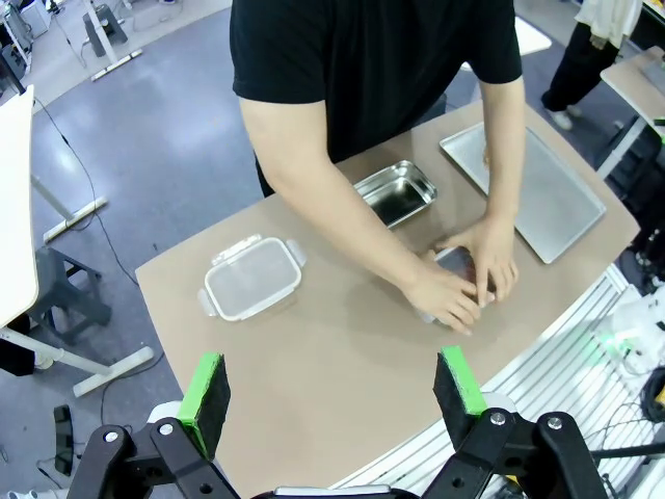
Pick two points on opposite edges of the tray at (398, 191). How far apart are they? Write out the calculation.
True size: about 12.2 cm
Opposite edges: (383, 169), (412, 215)
Size in the image = sqrt((412 - 383)^2 + (215 - 169)^2) = 54 px
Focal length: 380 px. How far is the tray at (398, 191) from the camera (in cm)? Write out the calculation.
Depth = focal length * true size / size in the image = 380 * 12.2 / 54 = 85.9 cm
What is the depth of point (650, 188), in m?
1.881
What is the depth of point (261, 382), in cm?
67.9
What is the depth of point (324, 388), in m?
0.674
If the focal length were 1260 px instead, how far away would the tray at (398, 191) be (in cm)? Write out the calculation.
Depth = focal length * true size / size in the image = 1260 * 12.2 / 54 = 284.7 cm
